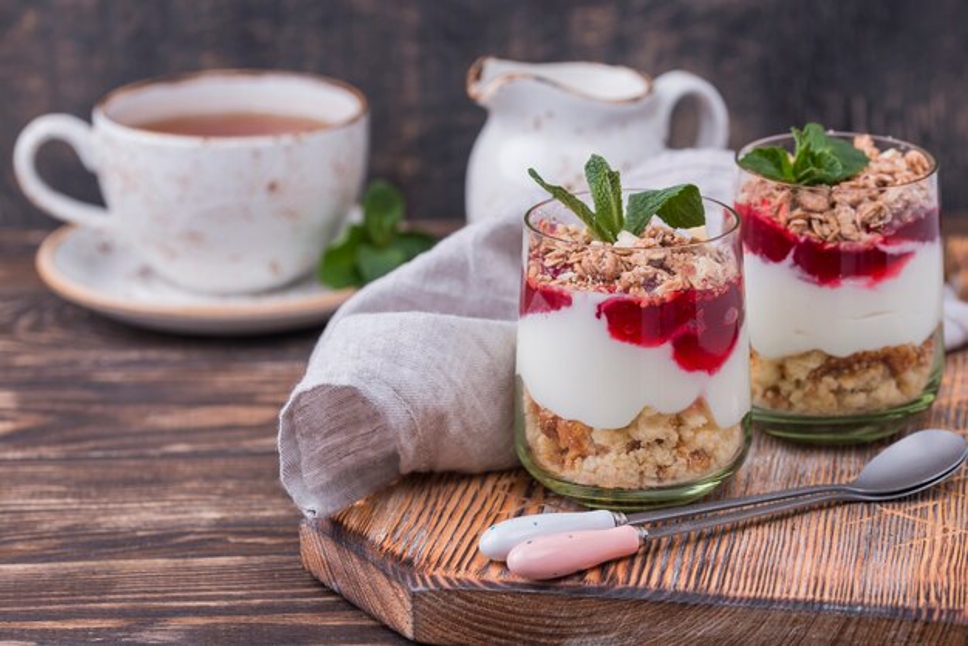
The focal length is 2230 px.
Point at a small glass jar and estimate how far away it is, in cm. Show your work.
Location: (633, 362)
Edge pixels: (627, 192), (639, 507)
Size in pixels = sqrt((639 - 627)**2 + (507 - 192)**2) = 315 px
Actual size ~ 9.5 cm
Depth = focal length * actual size / size in pixels = 2230 * 9.5 / 315 = 67.3 cm
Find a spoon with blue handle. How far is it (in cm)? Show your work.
Location: (872, 481)
Edge pixels: (478, 546), (965, 448)
Size in pixels = sqrt((965 - 478)**2 + (546 - 448)**2) = 497 px
Actual size ~ 15.6 cm
Depth = focal length * actual size / size in pixels = 2230 * 15.6 / 497 = 70.0 cm
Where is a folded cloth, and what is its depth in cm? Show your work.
Location: (441, 359)
Edge pixels: (283, 456), (733, 178)
Size in pixels = sqrt((733 - 283)**2 + (456 - 178)**2) = 529 px
Actual size ~ 16.9 cm
Depth = focal length * actual size / size in pixels = 2230 * 16.9 / 529 = 71.2 cm
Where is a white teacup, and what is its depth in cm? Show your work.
Location: (215, 175)
Edge pixels: (17, 175), (364, 175)
Size in pixels = 364 - 17 = 347 px
Actual size ~ 14.0 cm
Depth = focal length * actual size / size in pixels = 2230 * 14.0 / 347 = 90.0 cm
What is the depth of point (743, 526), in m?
0.678
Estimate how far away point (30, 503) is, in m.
0.742
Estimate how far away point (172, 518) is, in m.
0.729
